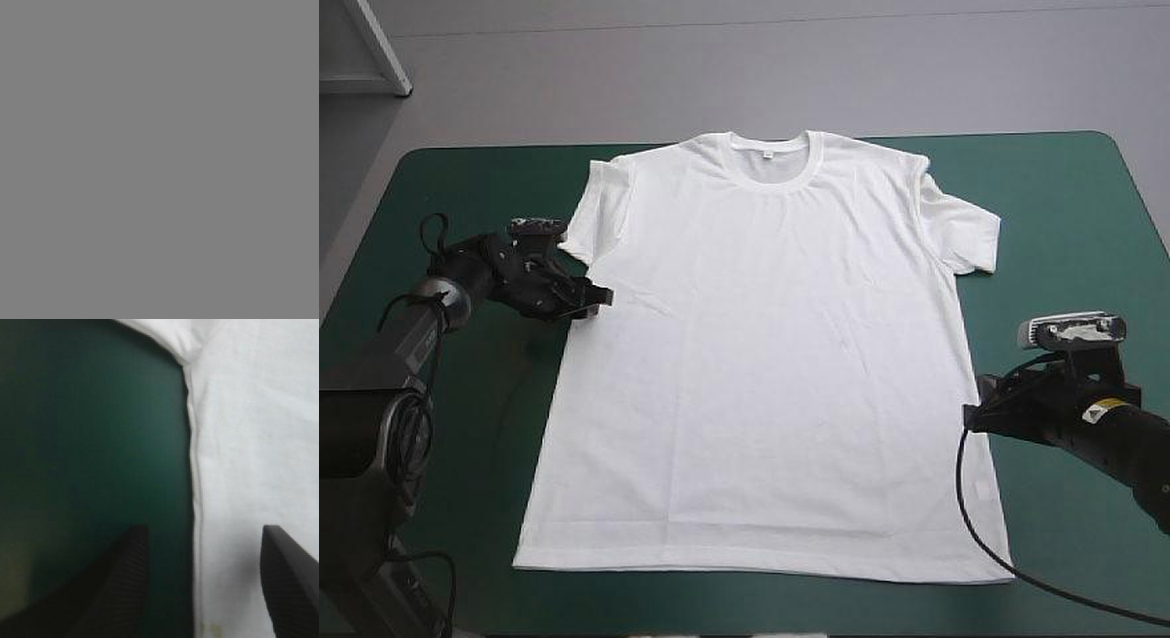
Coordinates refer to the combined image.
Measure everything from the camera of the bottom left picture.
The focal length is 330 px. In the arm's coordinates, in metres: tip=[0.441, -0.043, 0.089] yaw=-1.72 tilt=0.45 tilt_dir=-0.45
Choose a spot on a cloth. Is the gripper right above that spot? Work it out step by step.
Cloth: pixel (306, 438)
Where the gripper would land: (206, 545)
Error right in the picture ≈ 0.041 m
Error up in the picture ≈ 0.041 m
Picture right, in the arm's axes = (cos(yaw), sin(yaw)) = (cos(-1.72), sin(-1.72)) = (-0.149, -0.989)
Picture up, in the arm's axes = (-sin(yaw), cos(yaw)) = (0.989, -0.149)
Move = error right × picture right + error up × picture up = 0.041 × (-0.149, -0.989) + 0.041 × (0.989, -0.149) = (0.034, -0.047) m
Goal = tip + move = (0.441, -0.043) + (0.034, -0.047) = (0.475, -0.090) m
Distance to move = √(0.034² + (-0.047)²) = 0.058 m
Lined up (within 0.02 m)? 0.058 ≥ 0.02, so no
